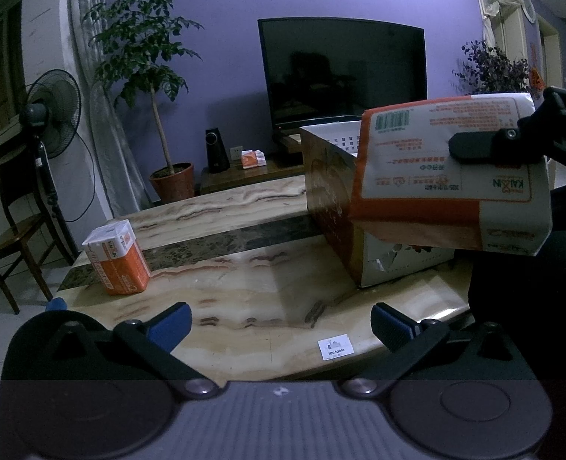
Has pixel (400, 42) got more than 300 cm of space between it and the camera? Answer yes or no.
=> no
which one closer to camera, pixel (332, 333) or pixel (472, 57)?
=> pixel (332, 333)
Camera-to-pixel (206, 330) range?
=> 39.0 cm
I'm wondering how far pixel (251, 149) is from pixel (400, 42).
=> 119.2 cm
